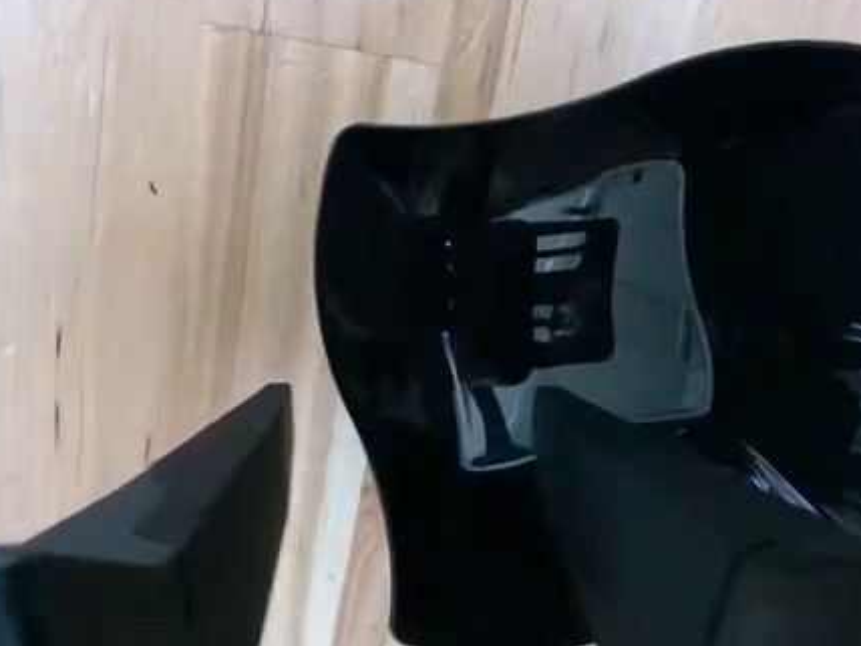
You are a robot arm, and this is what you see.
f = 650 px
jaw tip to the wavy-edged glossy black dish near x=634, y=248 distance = 4.4 centimeters
